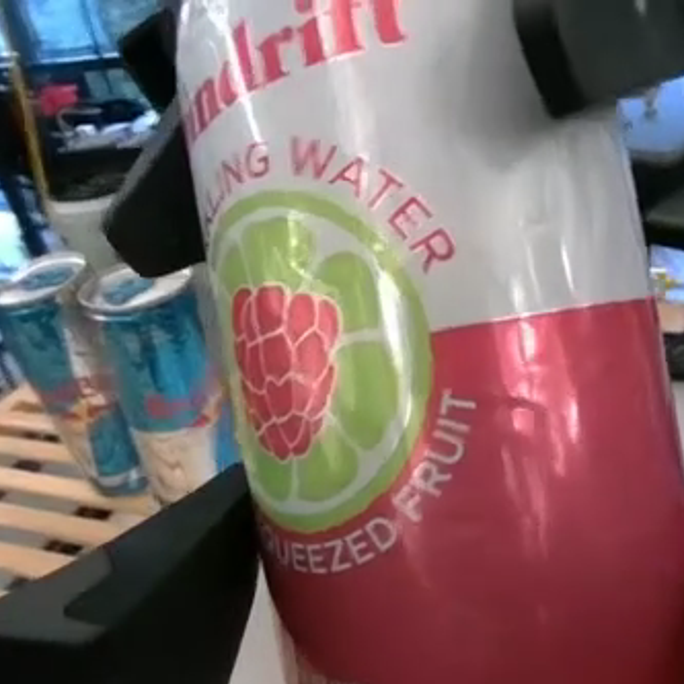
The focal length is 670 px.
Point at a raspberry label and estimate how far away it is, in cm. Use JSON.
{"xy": [286, 370], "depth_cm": 7.9}
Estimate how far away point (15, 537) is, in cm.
37.2
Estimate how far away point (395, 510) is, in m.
0.075
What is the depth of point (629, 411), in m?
0.077
